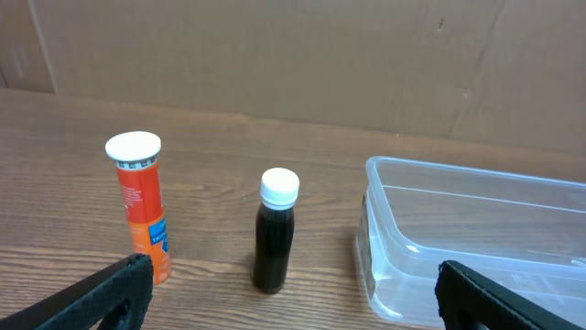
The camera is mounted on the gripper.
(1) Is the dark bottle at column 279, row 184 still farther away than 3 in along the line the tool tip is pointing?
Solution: Yes
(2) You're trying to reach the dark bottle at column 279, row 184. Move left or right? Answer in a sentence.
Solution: Measured against the claw, the dark bottle at column 279, row 184 lies left.
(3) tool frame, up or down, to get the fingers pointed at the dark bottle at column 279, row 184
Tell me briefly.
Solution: Shift down.
